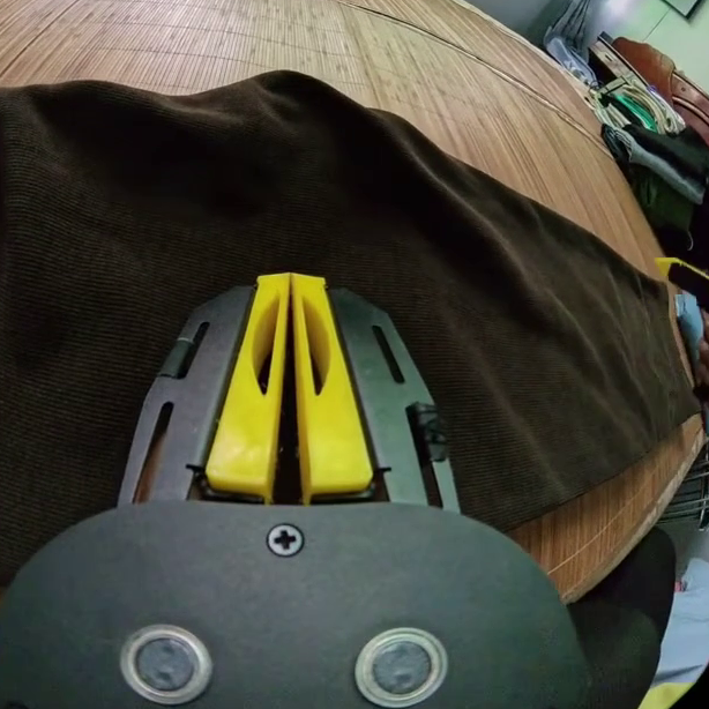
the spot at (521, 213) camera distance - 275 mm
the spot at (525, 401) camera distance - 219 mm
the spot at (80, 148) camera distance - 104 mm
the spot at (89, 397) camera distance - 106 mm
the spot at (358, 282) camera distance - 177 mm
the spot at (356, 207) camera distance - 185 mm
